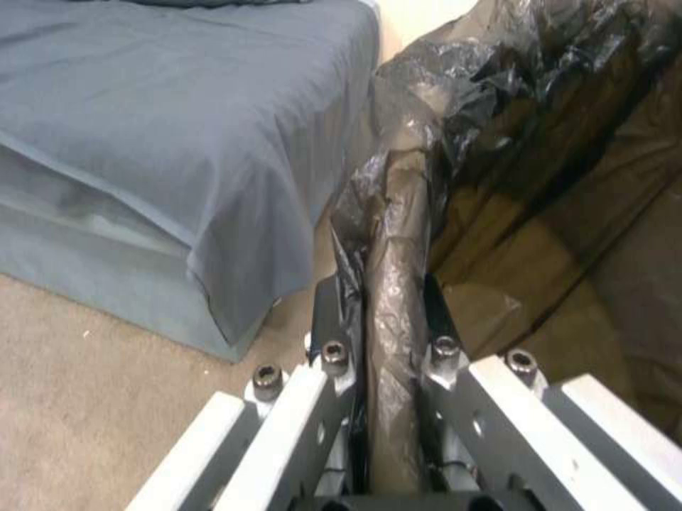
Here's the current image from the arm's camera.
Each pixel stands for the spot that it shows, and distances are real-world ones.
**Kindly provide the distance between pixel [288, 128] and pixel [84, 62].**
about 313 millimetres

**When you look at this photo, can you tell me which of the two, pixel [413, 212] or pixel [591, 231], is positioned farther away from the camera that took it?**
pixel [591, 231]

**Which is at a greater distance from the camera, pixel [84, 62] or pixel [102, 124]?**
pixel [84, 62]

